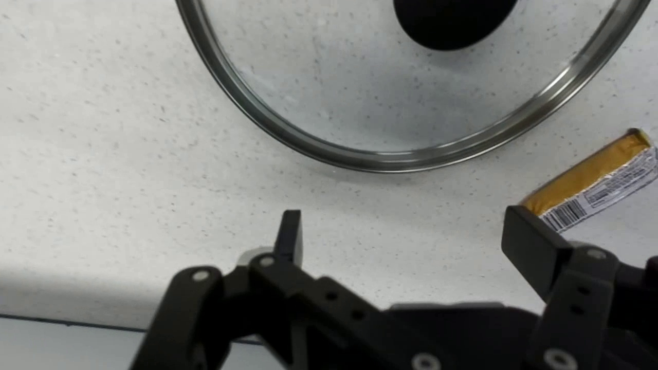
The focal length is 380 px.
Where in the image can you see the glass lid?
(354, 97)

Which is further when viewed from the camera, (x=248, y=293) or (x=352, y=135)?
(x=352, y=135)

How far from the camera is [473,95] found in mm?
271

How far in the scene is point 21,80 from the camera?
0.249 meters

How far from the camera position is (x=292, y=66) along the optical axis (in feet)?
0.824

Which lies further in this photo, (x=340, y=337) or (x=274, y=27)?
(x=274, y=27)

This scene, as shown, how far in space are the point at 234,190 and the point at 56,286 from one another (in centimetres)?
22.0

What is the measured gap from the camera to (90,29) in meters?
0.232

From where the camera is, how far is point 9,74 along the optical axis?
246mm

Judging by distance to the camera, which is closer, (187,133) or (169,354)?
(169,354)

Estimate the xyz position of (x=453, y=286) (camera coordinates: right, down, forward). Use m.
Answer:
(0.130, 0.108, 0.402)

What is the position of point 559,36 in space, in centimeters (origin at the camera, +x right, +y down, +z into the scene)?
(15.0, -9.8, 24.9)

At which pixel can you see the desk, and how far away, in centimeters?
(129, 180), 30.0 centimeters

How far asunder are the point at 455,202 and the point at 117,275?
327 millimetres

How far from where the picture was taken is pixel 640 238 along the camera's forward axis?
36.9 cm

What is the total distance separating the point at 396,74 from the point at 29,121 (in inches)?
10.22

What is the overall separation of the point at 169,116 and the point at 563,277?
255 millimetres

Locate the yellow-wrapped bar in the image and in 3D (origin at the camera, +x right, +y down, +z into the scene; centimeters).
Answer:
(599, 180), at (21.4, -0.4, 30.2)

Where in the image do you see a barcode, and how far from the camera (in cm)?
(565, 213), 31.3 cm

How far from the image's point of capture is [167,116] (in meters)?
0.269

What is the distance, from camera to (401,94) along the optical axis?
0.267m
